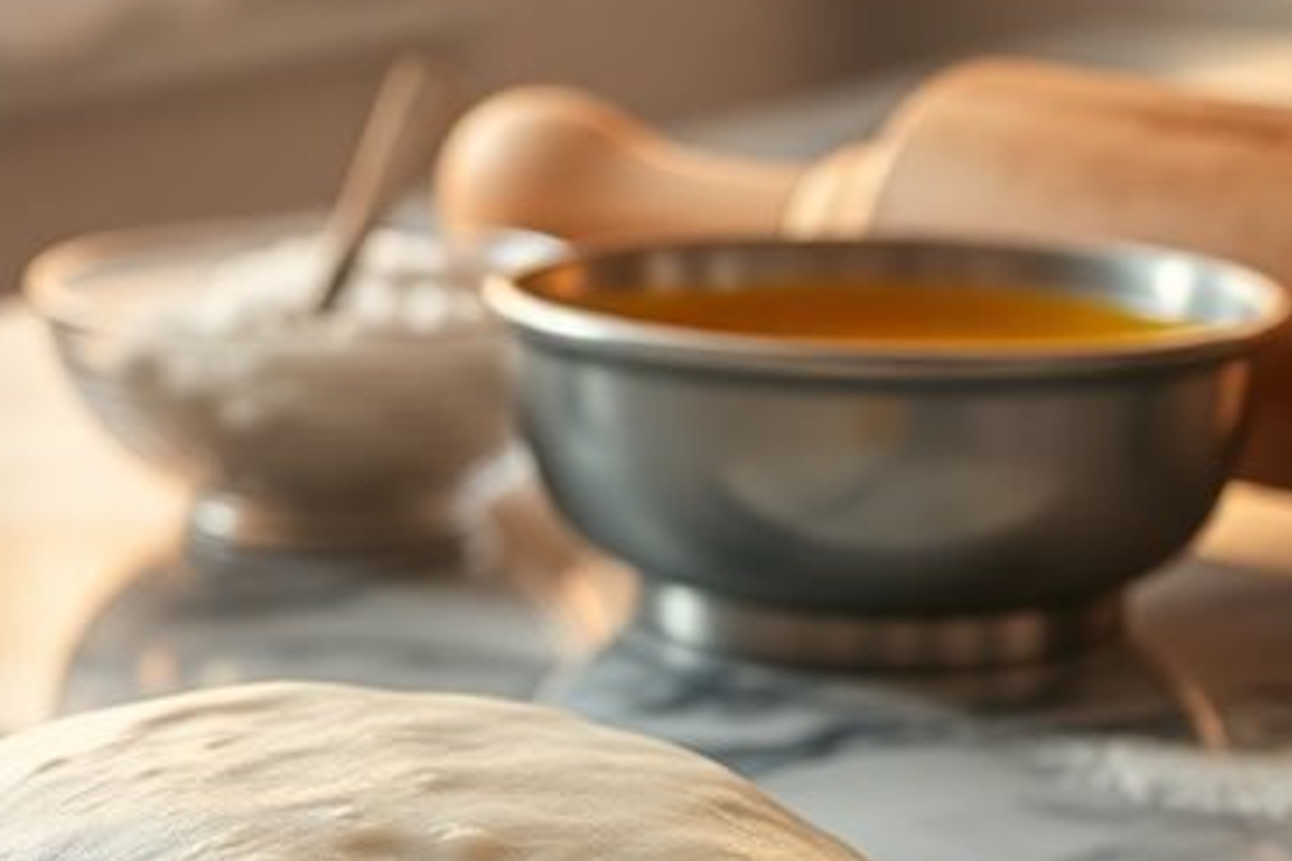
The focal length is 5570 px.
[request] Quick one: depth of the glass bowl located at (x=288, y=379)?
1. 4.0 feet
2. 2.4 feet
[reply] 1
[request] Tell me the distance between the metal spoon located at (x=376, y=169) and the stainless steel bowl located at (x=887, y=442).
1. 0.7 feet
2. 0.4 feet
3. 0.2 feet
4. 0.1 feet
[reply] 1
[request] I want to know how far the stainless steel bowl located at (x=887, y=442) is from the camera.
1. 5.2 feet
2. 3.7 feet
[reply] 2
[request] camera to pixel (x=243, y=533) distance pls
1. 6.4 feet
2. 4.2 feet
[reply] 2
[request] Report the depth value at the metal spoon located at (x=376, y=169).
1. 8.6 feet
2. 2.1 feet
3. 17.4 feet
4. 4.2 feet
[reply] 4
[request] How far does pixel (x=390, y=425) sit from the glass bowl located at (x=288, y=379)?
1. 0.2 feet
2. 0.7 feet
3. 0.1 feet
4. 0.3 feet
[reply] 3
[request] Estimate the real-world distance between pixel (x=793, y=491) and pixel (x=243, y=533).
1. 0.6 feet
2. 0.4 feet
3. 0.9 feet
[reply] 1
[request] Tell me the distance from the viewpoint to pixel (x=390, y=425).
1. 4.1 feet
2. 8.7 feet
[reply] 1
